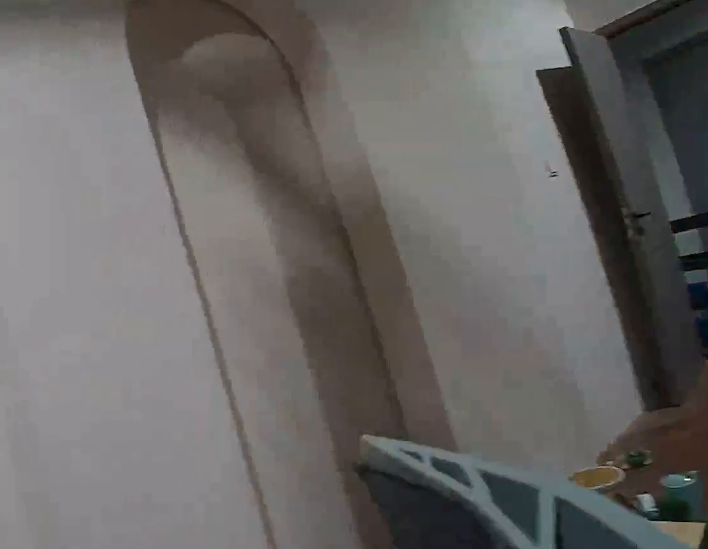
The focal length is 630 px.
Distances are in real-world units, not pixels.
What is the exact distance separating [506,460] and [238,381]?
3.421 feet

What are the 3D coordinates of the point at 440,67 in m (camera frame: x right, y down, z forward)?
(0.361, -0.827, 2.625)

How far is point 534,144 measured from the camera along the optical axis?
353.8 centimetres

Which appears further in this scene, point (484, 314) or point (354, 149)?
point (484, 314)

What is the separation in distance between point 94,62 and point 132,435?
0.942 m

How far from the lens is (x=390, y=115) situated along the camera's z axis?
2300 mm

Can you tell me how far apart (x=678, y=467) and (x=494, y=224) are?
127.2cm

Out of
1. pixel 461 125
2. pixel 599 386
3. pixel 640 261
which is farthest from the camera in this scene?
pixel 640 261

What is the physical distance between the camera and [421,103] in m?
2.462

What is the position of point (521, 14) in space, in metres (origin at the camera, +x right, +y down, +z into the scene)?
(1.025, -1.528, 3.901)

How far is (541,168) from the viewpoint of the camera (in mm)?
3529

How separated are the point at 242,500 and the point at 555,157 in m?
2.806

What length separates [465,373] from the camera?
2243 millimetres

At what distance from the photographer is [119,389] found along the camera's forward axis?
1346 mm

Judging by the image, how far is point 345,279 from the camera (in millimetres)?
2218

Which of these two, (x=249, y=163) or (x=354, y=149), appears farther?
(x=354, y=149)

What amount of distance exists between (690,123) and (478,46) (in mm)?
3452

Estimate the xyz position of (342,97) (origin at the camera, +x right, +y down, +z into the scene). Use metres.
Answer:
(-0.021, -0.597, 2.159)

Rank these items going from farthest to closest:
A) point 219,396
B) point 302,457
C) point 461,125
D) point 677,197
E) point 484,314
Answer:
point 677,197
point 461,125
point 484,314
point 302,457
point 219,396

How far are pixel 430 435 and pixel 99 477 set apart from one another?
1.199 metres

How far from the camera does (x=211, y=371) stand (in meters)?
1.529

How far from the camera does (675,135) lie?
604.2cm

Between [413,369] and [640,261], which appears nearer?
[413,369]
